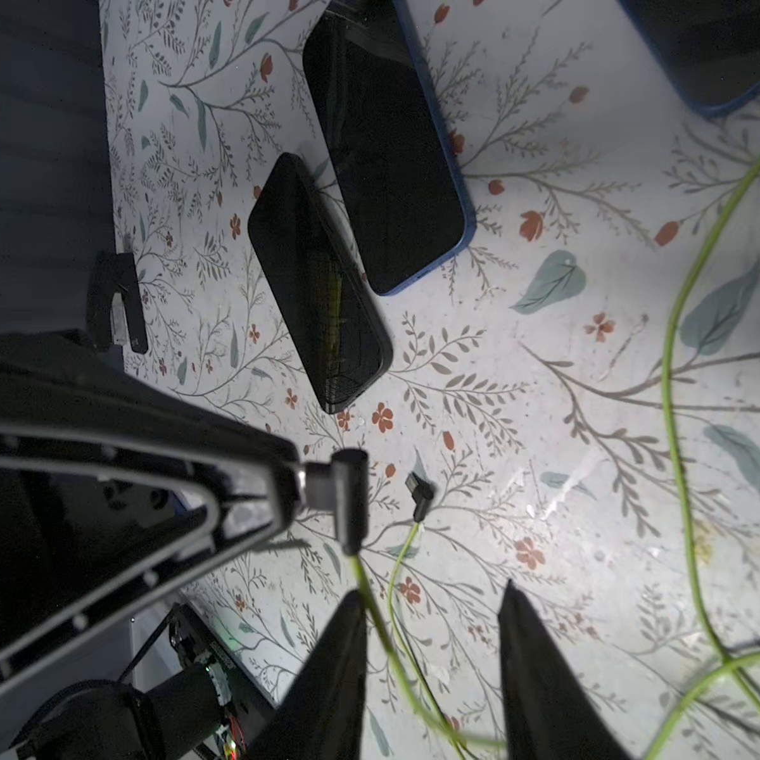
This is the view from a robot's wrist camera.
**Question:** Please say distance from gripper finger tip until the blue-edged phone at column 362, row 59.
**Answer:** About 0.24 m.

